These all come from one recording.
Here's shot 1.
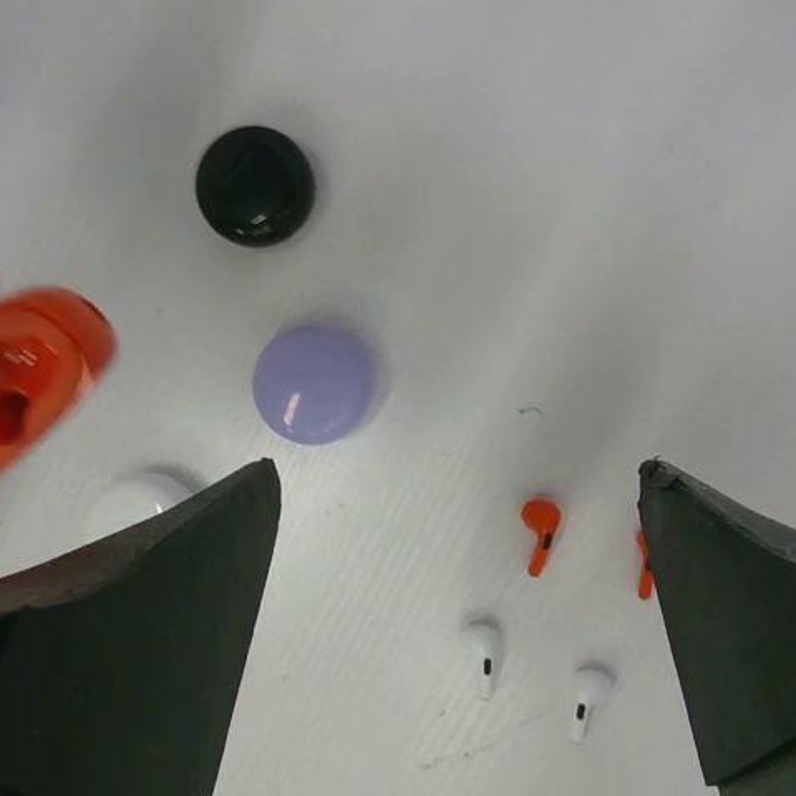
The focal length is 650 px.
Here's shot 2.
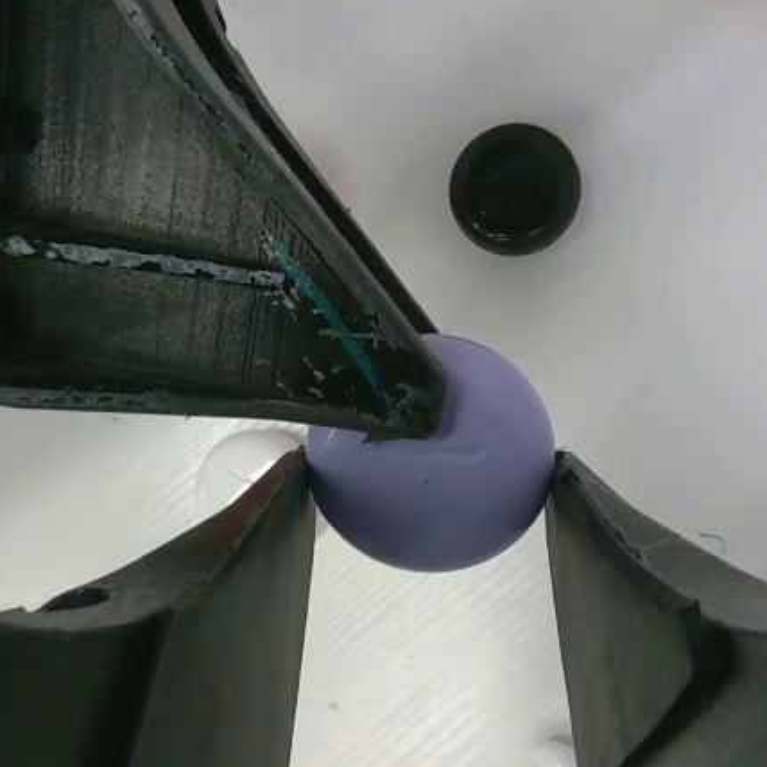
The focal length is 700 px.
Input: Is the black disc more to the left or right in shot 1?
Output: Left.
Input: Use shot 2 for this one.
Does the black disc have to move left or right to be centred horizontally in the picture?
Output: Left.
